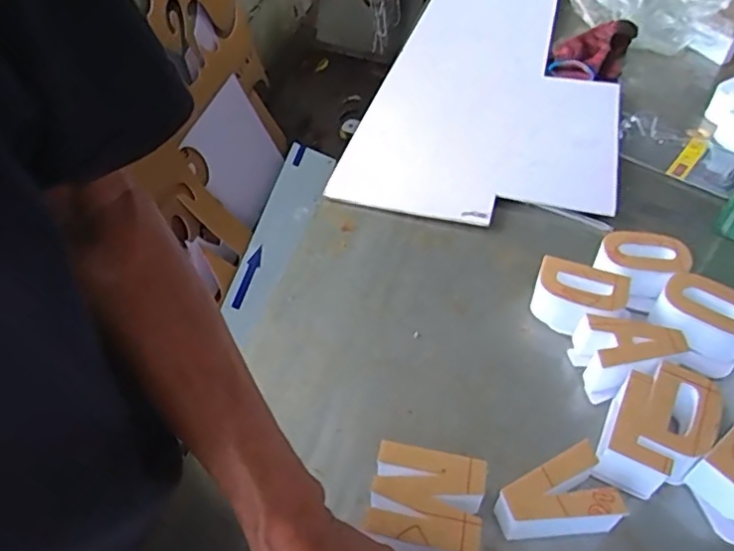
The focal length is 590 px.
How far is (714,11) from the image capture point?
888mm

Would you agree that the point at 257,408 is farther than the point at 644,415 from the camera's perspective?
No

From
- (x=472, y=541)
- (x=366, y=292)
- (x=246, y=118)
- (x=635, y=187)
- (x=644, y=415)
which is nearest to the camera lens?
(x=472, y=541)

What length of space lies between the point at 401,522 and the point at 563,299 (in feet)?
0.85

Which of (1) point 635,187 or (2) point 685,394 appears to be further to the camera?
(1) point 635,187

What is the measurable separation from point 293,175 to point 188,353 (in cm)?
157.7

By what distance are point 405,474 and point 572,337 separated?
22.9cm

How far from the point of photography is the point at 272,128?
75.34 inches

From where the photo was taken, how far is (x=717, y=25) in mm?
932

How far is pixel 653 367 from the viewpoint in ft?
1.67

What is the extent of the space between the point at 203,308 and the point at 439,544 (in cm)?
23.4

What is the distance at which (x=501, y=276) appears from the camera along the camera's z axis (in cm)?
62.3

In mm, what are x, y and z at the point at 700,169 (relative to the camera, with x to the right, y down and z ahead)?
(434, -138, 763)

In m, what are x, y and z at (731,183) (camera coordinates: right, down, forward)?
(0.457, -0.115, 0.735)

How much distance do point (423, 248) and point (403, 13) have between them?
177.7 cm

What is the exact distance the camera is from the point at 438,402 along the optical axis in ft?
1.78

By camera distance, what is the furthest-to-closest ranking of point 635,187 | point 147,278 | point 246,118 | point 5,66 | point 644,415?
point 246,118 > point 635,187 > point 644,415 > point 147,278 > point 5,66

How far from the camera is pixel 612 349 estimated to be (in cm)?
51.7

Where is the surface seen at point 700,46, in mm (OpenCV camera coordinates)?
(531, -365, 934)

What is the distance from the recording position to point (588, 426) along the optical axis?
521 millimetres

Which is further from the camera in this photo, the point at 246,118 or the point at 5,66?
the point at 246,118

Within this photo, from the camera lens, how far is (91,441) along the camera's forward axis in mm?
277

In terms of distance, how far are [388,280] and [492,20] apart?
2.091 ft
